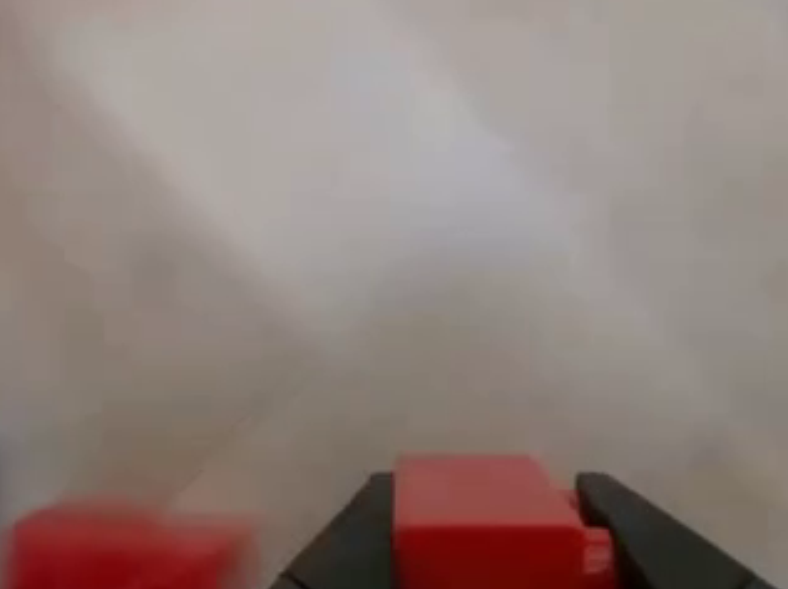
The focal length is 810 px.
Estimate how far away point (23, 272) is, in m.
0.132
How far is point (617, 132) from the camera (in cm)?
12.8
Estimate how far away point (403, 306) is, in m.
0.131
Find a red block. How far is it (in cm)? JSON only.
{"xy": [115, 580], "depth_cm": 11.5}
